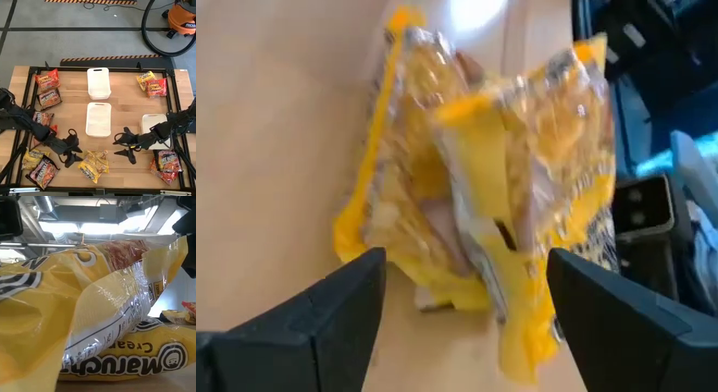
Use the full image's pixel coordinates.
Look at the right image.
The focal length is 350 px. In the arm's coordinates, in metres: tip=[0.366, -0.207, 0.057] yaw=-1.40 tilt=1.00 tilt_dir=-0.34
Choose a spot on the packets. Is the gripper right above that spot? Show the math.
Packets: at (484, 196)
Spot straight below the gripper: (370, 295)
Gap right in the image: about 0.012 m
Gap up in the image: about 0.027 m
Image right, in the arm's axes = (cos(yaw), sin(yaw)) = (cos(-1.40), sin(-1.40)) = (0.170, -0.985)
Image up, in the arm's axes = (-sin(yaw), cos(yaw)) = (0.985, 0.170)
Move = gap right * image right + gap up * image up = 0.012 * (0.170, -0.985) + 0.027 * (0.985, 0.170) = (0.029, -0.007) m
New position = tip + move = (0.366, -0.207) + (0.029, -0.007) = (0.395, -0.214) m
Distance to move = sqrt(0.029^2 + (-0.007)^2) = 0.030 m
Lined up (within 0.02 m)? 0.030 >= 0.02, so no
